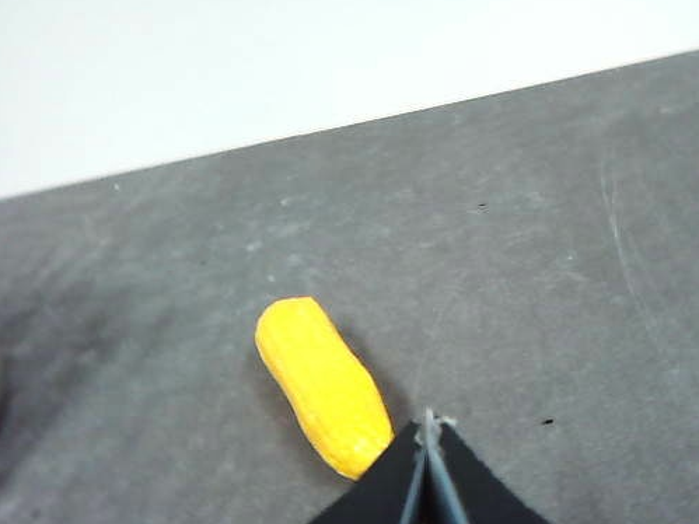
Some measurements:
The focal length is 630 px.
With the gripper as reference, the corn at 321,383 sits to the left.
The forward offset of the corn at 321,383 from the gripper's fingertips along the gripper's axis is 5.6 in.
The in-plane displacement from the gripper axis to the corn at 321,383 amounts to 2.0 in to the left and 2.4 in down.
